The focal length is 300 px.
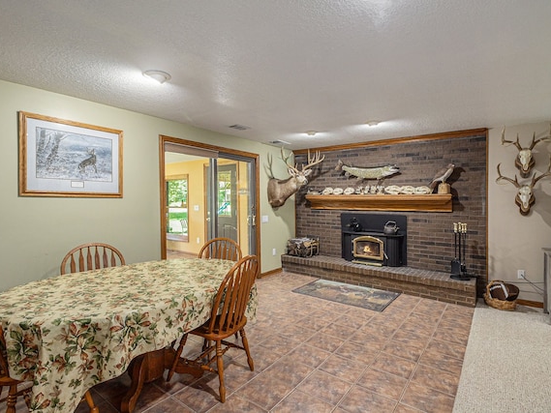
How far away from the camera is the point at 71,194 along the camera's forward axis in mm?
2892

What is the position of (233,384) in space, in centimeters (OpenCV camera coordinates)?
(-31, 132, 223)

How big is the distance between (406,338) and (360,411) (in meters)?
1.30

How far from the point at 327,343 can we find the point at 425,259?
2.68 meters

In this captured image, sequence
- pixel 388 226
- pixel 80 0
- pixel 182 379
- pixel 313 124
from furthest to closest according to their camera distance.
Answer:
pixel 388 226 > pixel 313 124 > pixel 182 379 > pixel 80 0

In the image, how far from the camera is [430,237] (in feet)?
15.6

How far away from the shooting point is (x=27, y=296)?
1.78 metres

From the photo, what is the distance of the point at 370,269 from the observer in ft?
15.6

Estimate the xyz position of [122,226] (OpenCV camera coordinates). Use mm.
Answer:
(-1711, 227, 3317)

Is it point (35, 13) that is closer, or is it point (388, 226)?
point (35, 13)

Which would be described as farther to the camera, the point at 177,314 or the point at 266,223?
the point at 266,223

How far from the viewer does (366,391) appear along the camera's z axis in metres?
2.19

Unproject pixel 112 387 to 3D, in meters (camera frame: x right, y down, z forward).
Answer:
(-1.19, 1.32, 2.16)

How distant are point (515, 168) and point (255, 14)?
13.5ft

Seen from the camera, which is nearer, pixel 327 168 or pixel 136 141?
pixel 136 141

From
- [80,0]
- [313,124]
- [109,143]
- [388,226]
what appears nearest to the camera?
[80,0]

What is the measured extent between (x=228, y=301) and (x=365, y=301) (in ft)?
8.69

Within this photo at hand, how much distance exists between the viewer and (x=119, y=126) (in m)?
3.29

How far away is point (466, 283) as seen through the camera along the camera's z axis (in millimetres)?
3987

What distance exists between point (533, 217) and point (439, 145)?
1509mm

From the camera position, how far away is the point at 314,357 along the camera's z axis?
2.64 m

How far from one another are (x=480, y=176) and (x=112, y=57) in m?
4.69

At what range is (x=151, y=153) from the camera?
11.8 ft
